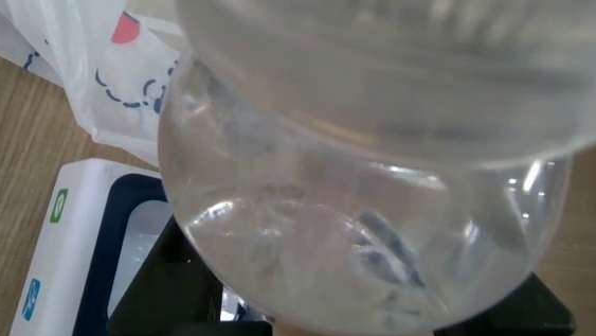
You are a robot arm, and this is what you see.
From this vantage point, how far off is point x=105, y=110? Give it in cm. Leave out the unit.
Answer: 14.3
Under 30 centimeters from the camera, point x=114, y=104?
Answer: yes
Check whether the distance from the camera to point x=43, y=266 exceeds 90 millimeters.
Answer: yes
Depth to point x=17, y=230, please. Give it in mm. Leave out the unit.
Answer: 178
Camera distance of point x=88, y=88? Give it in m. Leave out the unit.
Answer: 0.133
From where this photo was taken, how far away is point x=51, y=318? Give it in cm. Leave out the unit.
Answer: 14.2
